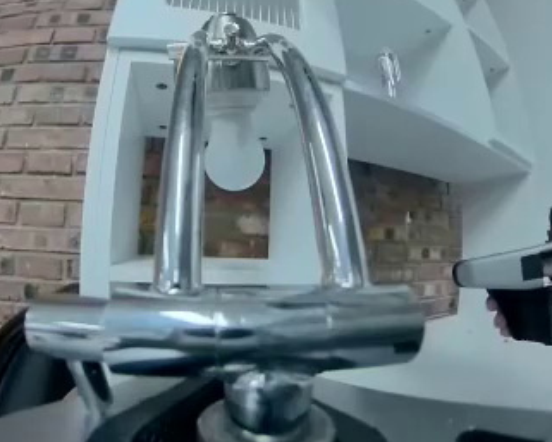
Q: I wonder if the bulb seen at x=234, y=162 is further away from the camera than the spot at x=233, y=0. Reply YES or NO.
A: NO
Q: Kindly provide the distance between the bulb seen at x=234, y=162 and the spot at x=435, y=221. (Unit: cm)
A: 89.0 centimetres
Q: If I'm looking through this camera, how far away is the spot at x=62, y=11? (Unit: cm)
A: 42.5 centimetres
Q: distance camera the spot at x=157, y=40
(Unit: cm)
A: 23.0 centimetres
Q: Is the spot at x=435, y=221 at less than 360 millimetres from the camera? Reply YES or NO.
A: NO
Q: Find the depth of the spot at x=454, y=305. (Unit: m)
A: 0.863 metres
